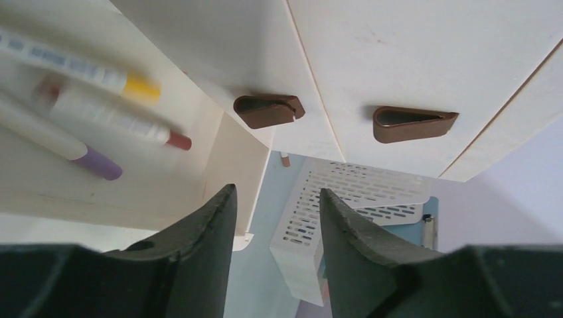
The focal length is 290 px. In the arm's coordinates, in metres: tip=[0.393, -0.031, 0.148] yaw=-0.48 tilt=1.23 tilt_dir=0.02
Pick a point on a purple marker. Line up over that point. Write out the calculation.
Purple marker: at (20, 119)
Spot straight below the gripper: (101, 158)
Gap right in the picture ≈ -0.033 m
Gap up in the picture ≈ 0.036 m
Picture right, in the arm's axes = (cos(yaw), sin(yaw)) = (cos(-0.48), sin(-0.48)) = (0.887, -0.462)
Picture up, in the arm's axes = (-sin(yaw), cos(yaw)) = (0.462, 0.887)
Move = gap right × picture right + gap up × picture up = -0.033 × (0.887, -0.462) + 0.036 × (0.462, 0.887) = (-0.013, 0.047) m
Target = tip + move = (0.393, -0.031) + (-0.013, 0.047) = (0.380, 0.016) m
Distance to move = √((-0.013)² + 0.047²) = 0.049 m
Lined up before the move (within 0.02 m)? 0.049 ≥ 0.02, so no
